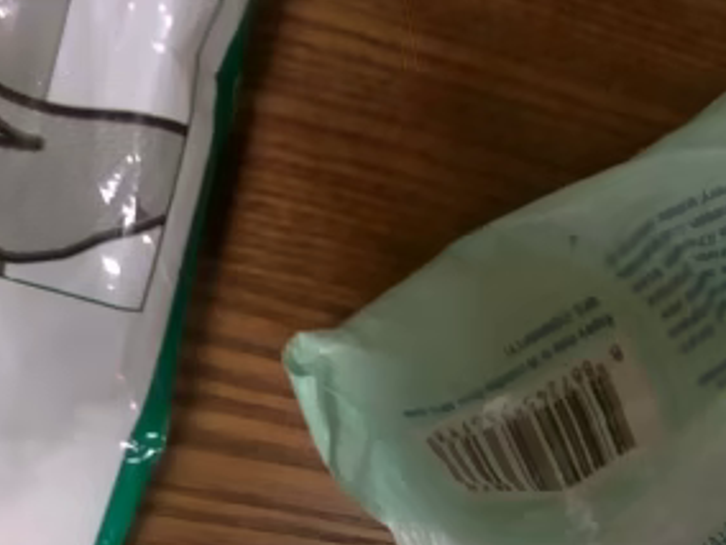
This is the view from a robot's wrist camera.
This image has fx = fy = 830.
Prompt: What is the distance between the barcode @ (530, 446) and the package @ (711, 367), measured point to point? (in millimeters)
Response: About 25 mm.

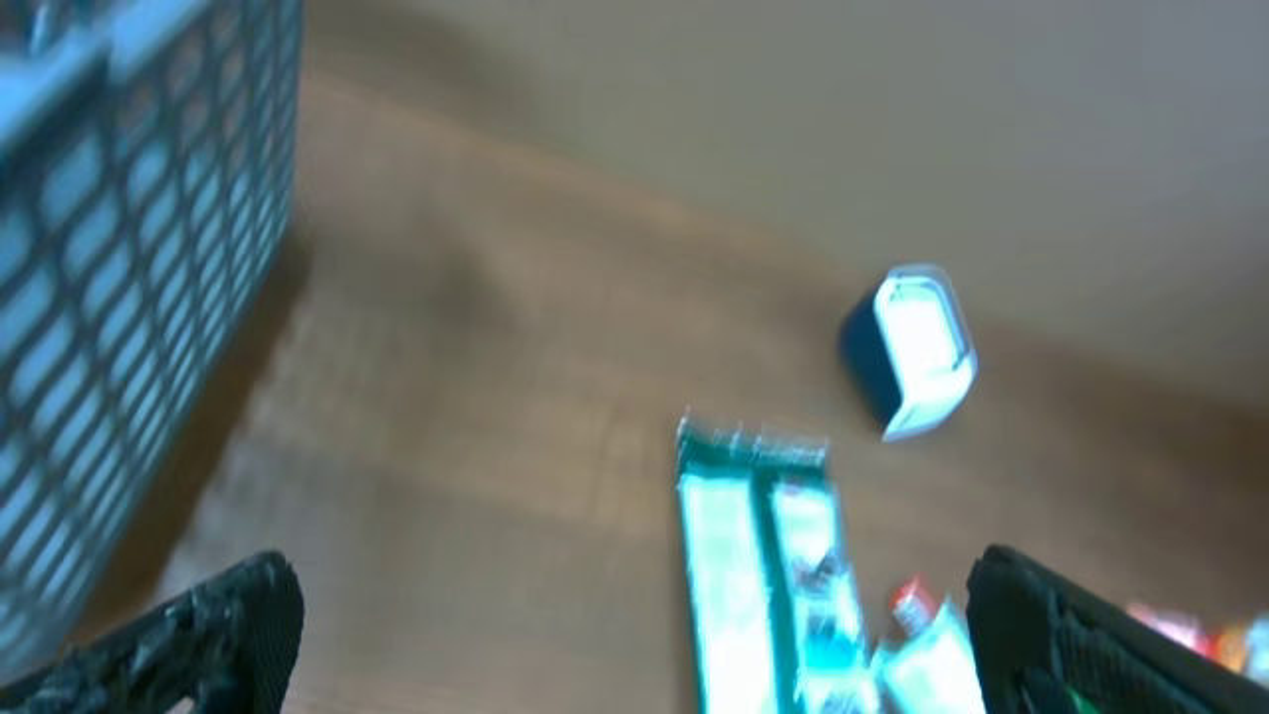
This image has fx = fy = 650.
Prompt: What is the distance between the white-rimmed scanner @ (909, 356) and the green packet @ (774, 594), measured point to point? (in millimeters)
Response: About 246 mm.

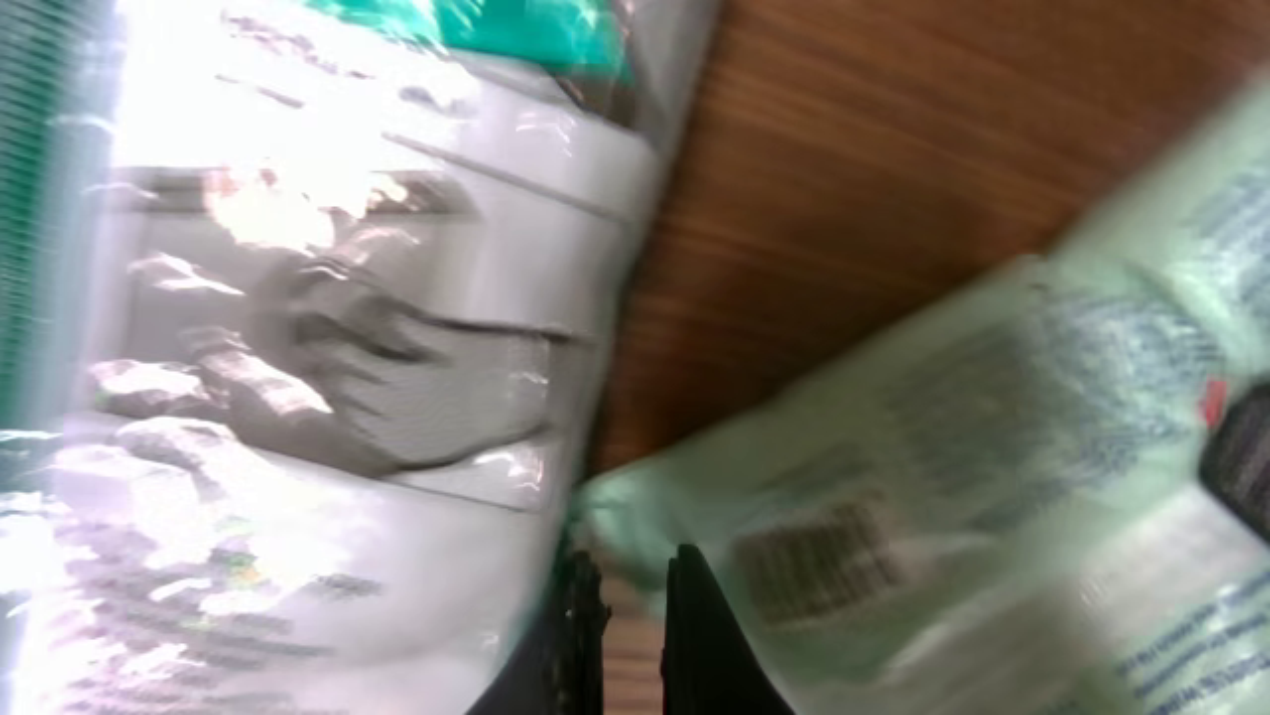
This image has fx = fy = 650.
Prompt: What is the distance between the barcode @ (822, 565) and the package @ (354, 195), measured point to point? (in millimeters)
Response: About 85 mm.

